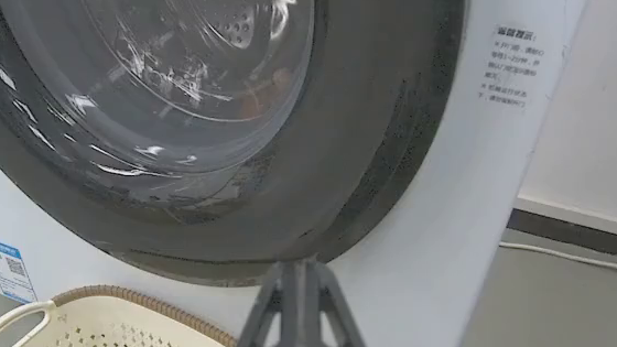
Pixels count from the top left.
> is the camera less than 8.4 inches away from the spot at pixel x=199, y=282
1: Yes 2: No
2: No
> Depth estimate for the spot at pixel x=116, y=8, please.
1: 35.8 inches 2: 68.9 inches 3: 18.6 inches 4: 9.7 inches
3: 18.6 inches
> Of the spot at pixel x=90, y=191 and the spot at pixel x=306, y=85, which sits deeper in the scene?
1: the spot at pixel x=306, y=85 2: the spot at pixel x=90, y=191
2: the spot at pixel x=90, y=191
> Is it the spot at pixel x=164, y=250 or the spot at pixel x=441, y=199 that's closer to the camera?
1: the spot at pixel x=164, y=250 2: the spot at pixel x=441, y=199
2: the spot at pixel x=441, y=199
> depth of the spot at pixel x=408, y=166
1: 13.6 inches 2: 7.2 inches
1: 13.6 inches
